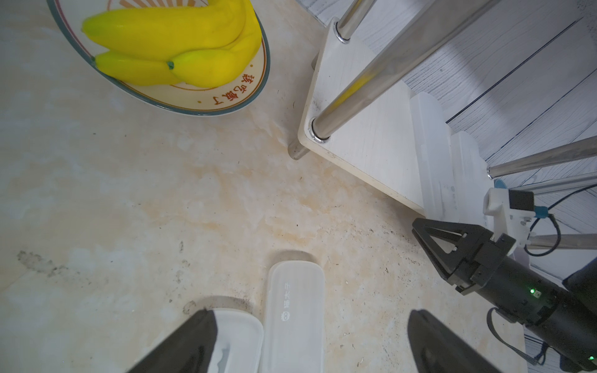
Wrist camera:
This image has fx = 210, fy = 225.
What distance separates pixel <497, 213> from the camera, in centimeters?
26.5 centimeters
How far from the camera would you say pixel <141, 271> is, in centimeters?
18.9 centimeters
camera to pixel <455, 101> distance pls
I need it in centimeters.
49.5 centimeters
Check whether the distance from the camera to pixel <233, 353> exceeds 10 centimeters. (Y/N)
Y
